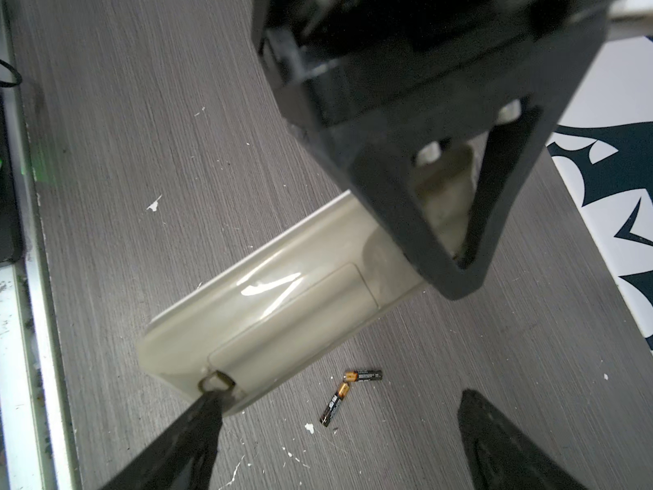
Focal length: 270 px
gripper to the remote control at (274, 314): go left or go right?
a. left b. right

a

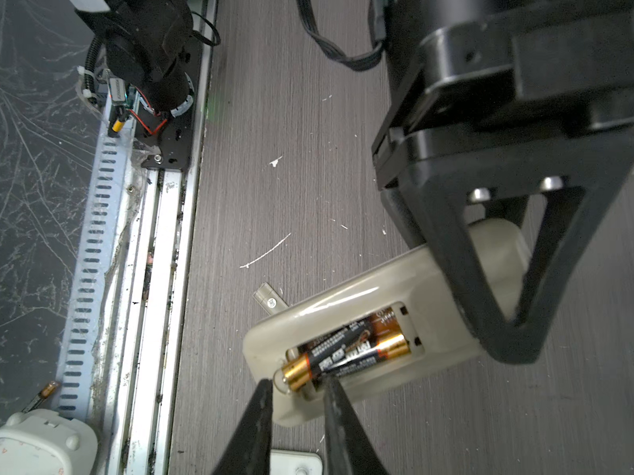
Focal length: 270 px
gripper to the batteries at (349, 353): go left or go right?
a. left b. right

b

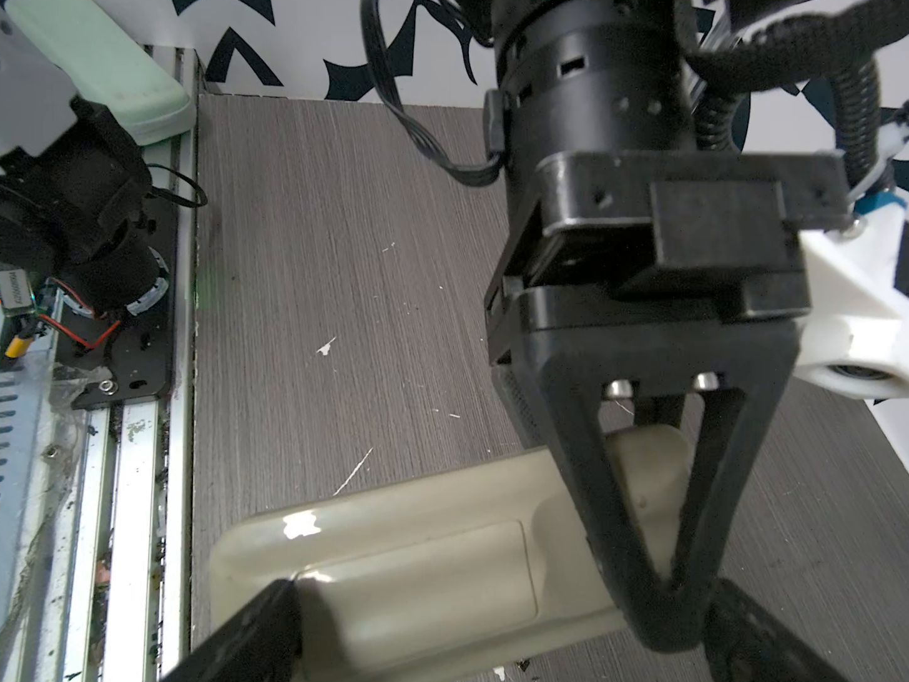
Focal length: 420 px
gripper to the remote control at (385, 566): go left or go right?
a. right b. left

b

